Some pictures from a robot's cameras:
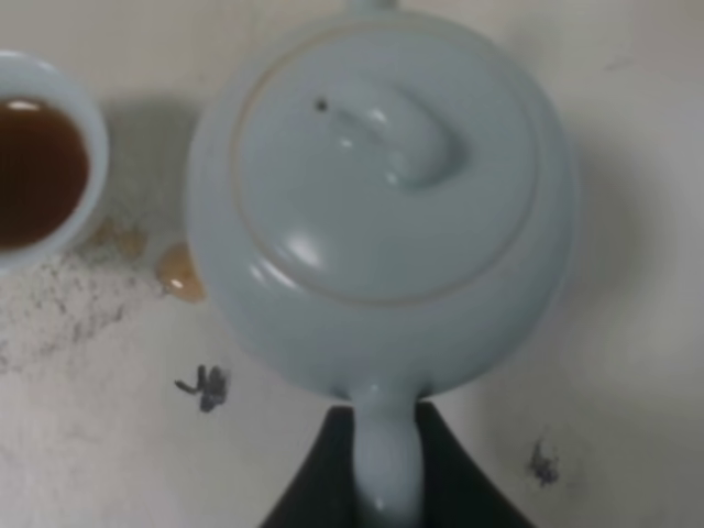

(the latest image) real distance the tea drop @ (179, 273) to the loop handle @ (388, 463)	12.6 cm
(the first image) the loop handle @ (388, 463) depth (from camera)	9.2 cm
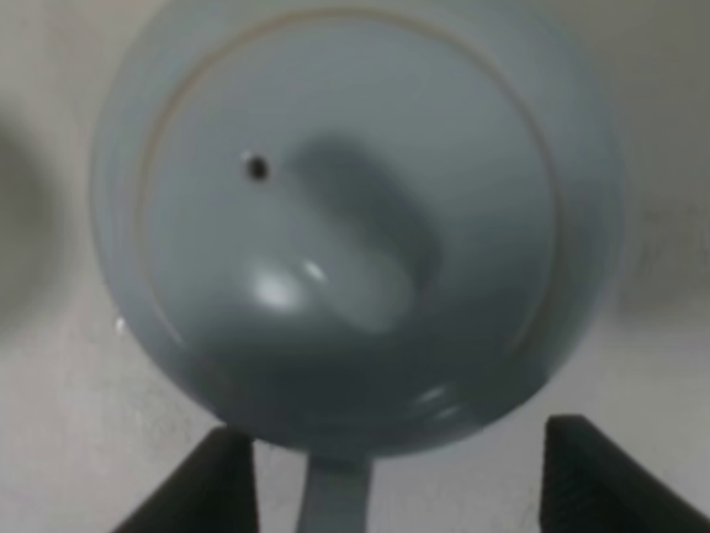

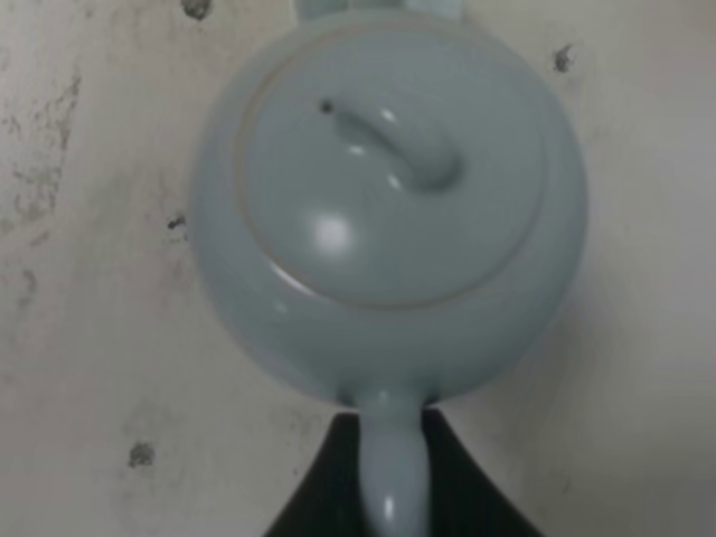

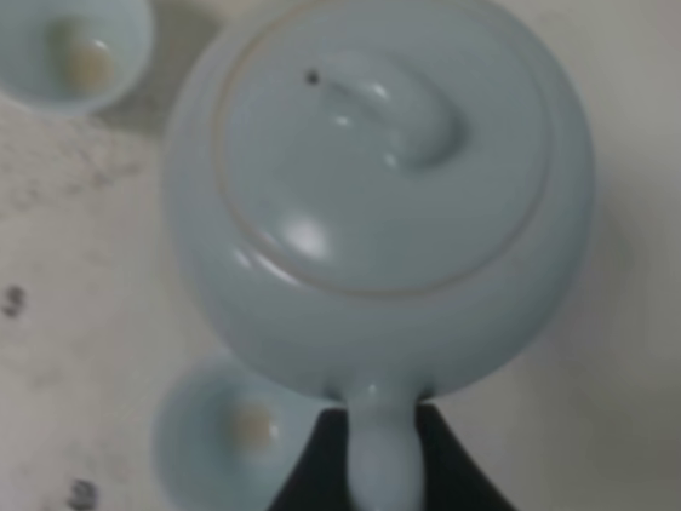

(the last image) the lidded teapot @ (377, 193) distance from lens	12.0 cm
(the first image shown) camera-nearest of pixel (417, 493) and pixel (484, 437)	pixel (417, 493)
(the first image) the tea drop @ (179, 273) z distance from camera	20.2 cm
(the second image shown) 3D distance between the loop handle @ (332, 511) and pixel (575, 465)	8.4 cm
